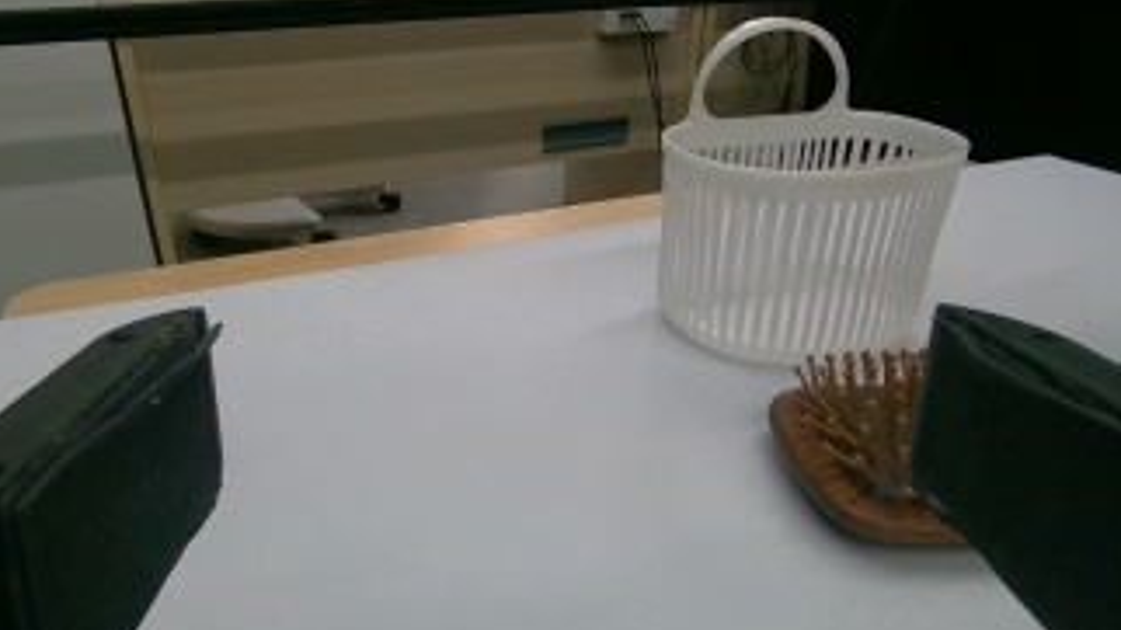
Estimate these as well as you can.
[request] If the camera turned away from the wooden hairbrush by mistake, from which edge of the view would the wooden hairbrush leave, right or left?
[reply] right
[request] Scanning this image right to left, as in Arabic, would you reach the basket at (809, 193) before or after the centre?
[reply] before
